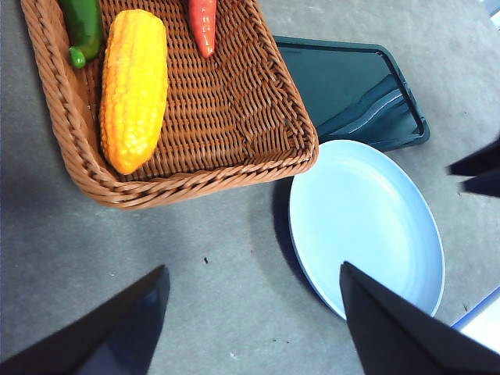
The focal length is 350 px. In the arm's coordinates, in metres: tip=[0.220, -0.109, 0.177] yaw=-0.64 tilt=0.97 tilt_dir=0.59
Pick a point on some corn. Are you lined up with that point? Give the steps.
Corn: at (134, 87)
Spot straight below the gripper: (155, 339)
Gap right in the image ~ -0.052 m
Gap up in the image ~ 0.157 m
Image right, in the arm's axes = (cos(yaw), sin(yaw)) = (cos(-0.64), sin(-0.64)) = (0.802, -0.597)
Image up, in the arm's axes = (-sin(yaw), cos(yaw)) = (0.597, 0.802)
Move = gap right * image right + gap up * image up = -0.052 * (0.802, -0.597) + 0.157 * (0.597, 0.802) = (0.052, 0.157) m
New position = tip + move = (0.220, -0.109) + (0.052, 0.157) = (0.272, 0.048) m
Distance to move = sqrt(0.052**2 + 0.157**2) = 0.165 m
Lined up (within 0.02 m)? 0.165 >= 0.02, so no
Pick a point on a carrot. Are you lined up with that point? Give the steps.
Carrot: at (204, 23)
Spot straight below the gripper: (155, 339)
Gap right in the image ~ -0.002 m
Gap up in the image ~ 0.286 m
Image right, in the arm's axes = (cos(yaw), sin(yaw)) = (cos(-0.64), sin(-0.64)) = (0.802, -0.597)
Image up, in the arm's axes = (-sin(yaw), cos(yaw)) = (0.597, 0.802)
Move = gap right * image right + gap up * image up = -0.002 * (0.802, -0.597) + 0.286 * (0.597, 0.802) = (0.169, 0.231) m
New position = tip + move = (0.220, -0.109) + (0.169, 0.231) = (0.389, 0.122) m
Distance to move = sqrt(0.169**2 + 0.231**2) = 0.286 m
Lined up (within 0.02 m)? 0.286 >= 0.02, so no
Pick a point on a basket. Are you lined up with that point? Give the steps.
Basket: at (235, 117)
Spot straight below the gripper: (155, 339)
Gap right in the image ~ 0.046 m
Gap up in the image ~ 0.206 m
Image right, in the arm's axes = (cos(yaw), sin(yaw)) = (cos(-0.64), sin(-0.64)) = (0.802, -0.597)
Image up, in the arm's axes = (-sin(yaw), cos(yaw)) = (0.597, 0.802)
Move = gap right * image right + gap up * image up = 0.046 * (0.802, -0.597) + 0.206 * (0.597, 0.802) = (0.160, 0.138) m
New position = tip + move = (0.220, -0.109) + (0.160, 0.138) = (0.380, 0.029) m
Distance to move = sqrt(0.160**2 + 0.138**2) = 0.211 m
Lined up (within 0.02 m)? 0.211 >= 0.02, so no
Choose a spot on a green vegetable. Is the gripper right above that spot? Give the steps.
Green vegetable: at (82, 26)
Spot straight below the gripper: (155, 339)
Gap right in the image ~ -0.099 m
Gap up in the image ~ 0.212 m
Image right, in the arm's axes = (cos(yaw), sin(yaw)) = (cos(-0.64), sin(-0.64)) = (0.802, -0.597)
Image up, in the arm's axes = (-sin(yaw), cos(yaw)) = (0.597, 0.802)
Move = gap right * image right + gap up * image up = -0.099 * (0.802, -0.597) + 0.212 * (0.597, 0.802) = (0.047, 0.229) m
New position = tip + move = (0.220, -0.109) + (0.047, 0.229) = (0.267, 0.120) m
Distance to move = sqrt(0.047**2 + 0.229**2) = 0.234 m
Lined up (within 0.02 m)? 0.234 >= 0.02, so no
